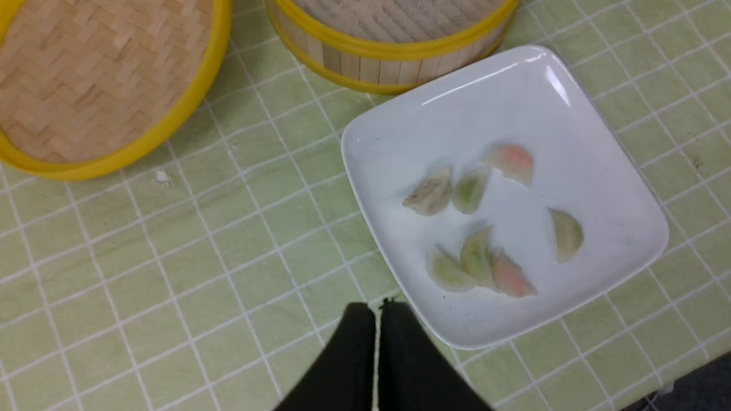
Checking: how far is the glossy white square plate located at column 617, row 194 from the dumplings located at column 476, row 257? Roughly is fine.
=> roughly 14 cm
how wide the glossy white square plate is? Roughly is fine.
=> roughly 24 cm
